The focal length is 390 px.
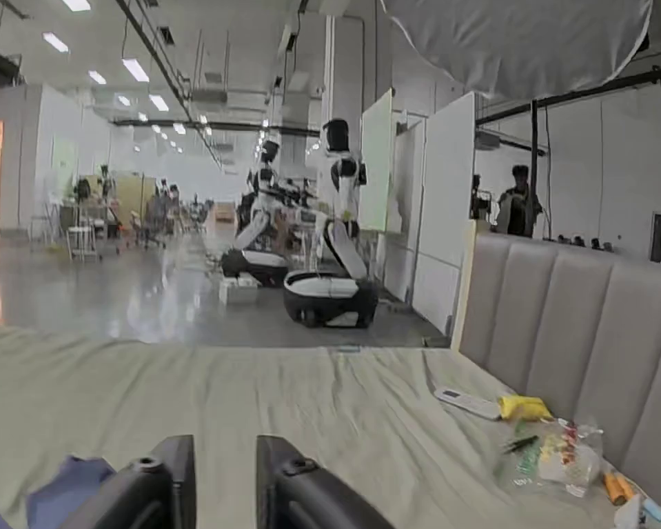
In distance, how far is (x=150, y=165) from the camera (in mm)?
6766

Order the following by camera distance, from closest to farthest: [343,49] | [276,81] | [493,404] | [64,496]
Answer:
[64,496] → [493,404] → [343,49] → [276,81]

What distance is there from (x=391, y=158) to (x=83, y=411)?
3.734 meters

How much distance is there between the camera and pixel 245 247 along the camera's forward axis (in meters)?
4.144

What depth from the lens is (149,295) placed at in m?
3.356

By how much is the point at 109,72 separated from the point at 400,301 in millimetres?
6988

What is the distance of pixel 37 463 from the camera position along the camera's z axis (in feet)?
1.243

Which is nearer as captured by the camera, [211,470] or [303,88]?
[211,470]

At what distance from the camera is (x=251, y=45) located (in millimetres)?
6996

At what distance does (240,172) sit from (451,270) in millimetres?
5374

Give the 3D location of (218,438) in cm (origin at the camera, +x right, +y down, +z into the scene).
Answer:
(-16.8, 27.9, 56.5)

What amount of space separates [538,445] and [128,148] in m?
7.770

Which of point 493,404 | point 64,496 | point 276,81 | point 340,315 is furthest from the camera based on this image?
point 276,81

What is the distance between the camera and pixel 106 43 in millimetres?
5786

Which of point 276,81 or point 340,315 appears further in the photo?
point 276,81

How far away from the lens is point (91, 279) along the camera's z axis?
3.671 metres

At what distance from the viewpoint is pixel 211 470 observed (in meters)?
0.480

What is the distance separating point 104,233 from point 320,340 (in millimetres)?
4524

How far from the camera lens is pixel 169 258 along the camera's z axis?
5.320 metres

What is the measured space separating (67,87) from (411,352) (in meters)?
8.197

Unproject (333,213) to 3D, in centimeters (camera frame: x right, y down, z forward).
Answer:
(3.1, -36.8, 284.7)

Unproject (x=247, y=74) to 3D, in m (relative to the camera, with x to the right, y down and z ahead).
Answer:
(-1.548, -3.936, 7.376)
